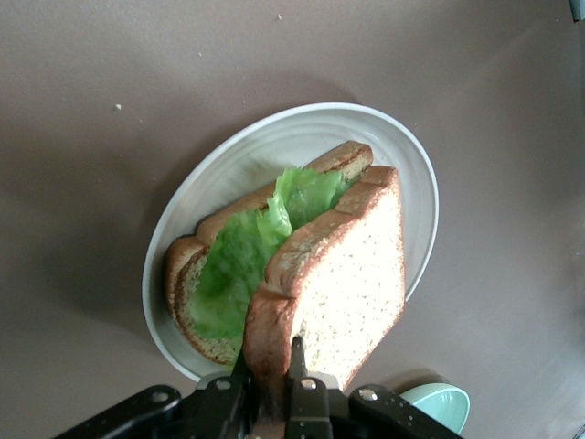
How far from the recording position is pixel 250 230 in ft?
0.57

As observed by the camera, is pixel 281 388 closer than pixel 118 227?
Yes

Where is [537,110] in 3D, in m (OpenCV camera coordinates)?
(0.205, -0.096, 0.297)

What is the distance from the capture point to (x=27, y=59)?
0.14 meters

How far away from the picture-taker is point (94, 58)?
0.484ft

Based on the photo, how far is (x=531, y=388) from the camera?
25.12 inches

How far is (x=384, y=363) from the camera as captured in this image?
362 mm

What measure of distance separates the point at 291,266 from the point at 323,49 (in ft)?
0.40

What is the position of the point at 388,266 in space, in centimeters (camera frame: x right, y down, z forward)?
(5.2, 2.4, 19.8)

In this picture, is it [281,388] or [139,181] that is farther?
[139,181]

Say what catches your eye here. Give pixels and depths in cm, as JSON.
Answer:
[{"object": "bottom slice", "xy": [187, 273], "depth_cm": 18.0}, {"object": "top bread slice", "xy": [344, 283], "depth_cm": 17.0}, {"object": "lettuce", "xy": [242, 260], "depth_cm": 18.0}]

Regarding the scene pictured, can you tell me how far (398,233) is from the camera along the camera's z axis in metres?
0.20

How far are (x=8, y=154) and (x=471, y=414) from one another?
65.6 cm

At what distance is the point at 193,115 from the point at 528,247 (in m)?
0.39

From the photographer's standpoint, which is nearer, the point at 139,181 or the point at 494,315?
the point at 139,181

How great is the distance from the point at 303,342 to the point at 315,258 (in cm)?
3.9

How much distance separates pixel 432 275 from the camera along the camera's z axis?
1.092 ft

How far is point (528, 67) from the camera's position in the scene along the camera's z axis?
0.27m
